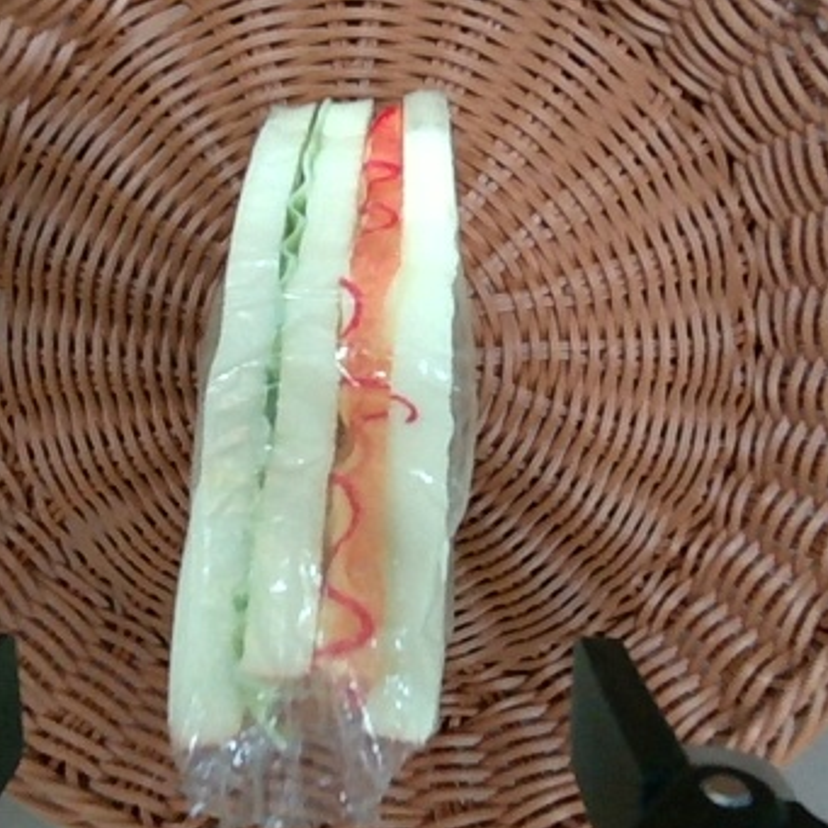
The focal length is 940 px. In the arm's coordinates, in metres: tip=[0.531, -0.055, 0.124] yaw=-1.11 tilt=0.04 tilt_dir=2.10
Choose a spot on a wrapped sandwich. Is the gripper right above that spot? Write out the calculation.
Wrapped sandwich: at (324, 460)
Where the gripper would land: (303, 651)
Error right in the image ≈ 0.002 m
Error up in the image ≈ 0.029 m
Image right, in the arm's axes = (cos(yaw), sin(yaw)) = (cos(-1.11), sin(-1.11)) = (0.445, -0.896)
Image up, in the arm's axes = (-sin(yaw), cos(yaw)) = (0.896, 0.445)
Move = error right × image right + error up × image up = 0.002 × (0.445, -0.896) + 0.029 × (0.896, 0.445) = (0.027, 0.011) m
Goal = tip + move = (0.531, -0.055) + (0.027, 0.011) = (0.558, -0.044) m
Distance to move = √(0.027² + 0.011²) = 0.029 m
Lined up (within 0.02 m)? 0.029 ≥ 0.02, so no
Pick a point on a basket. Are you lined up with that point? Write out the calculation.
Basket: at (756, 241)
Where the gripper would land: (303, 651)
Error right in the image ≈ 0.113 m
Error up in the image ≈ 0.065 m
Image right, in the arm's axes = (cos(yaw), sin(yaw)) = (cos(-1.11), sin(-1.11)) = (0.445, -0.896)
Image up, in the arm's axes = (-sin(yaw), cos(yaw)) = (0.896, 0.445)
Move = error right × image right + error up × image up = 0.113 × (0.445, -0.896) + 0.065 × (0.896, 0.445) = (0.109, -0.072) m
Goal = tip + move = (0.531, -0.055) + (0.109, -0.072) = (0.640, -0.127) m
Distance to move = √(0.109² + (-0.072)²) = 0.131 m
Lined up (within 0.02 m)? 0.131 ≥ 0.02, so no
